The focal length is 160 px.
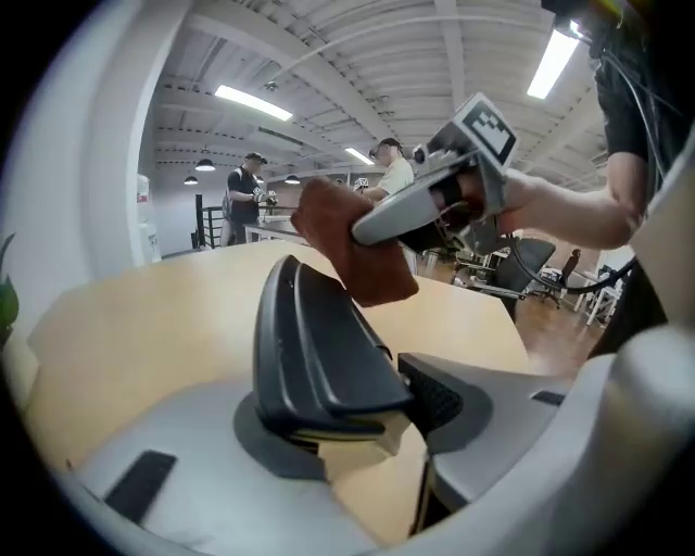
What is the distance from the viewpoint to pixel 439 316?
292 mm

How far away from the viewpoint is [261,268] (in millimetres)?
424

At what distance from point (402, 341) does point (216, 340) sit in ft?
0.862

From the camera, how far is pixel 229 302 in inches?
10.00

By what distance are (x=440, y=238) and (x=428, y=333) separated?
0.153m

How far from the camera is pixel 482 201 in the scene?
119 millimetres

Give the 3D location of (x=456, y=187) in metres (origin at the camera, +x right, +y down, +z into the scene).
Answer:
(0.084, -0.077, 0.122)

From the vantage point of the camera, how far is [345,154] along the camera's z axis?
3821 mm

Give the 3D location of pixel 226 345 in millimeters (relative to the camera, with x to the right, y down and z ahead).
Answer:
(-175, 94, 167)

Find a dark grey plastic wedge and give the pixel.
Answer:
(315,359)

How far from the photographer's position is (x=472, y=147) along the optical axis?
0.100 meters

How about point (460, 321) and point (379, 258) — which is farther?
point (460, 321)

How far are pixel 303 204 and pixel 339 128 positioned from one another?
4.244 metres

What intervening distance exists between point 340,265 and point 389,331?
0.494 ft

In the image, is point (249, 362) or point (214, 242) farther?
point (214, 242)

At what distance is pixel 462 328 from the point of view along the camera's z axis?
10.20 inches

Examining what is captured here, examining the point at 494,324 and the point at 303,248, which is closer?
the point at 494,324

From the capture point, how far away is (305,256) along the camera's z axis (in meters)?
0.573
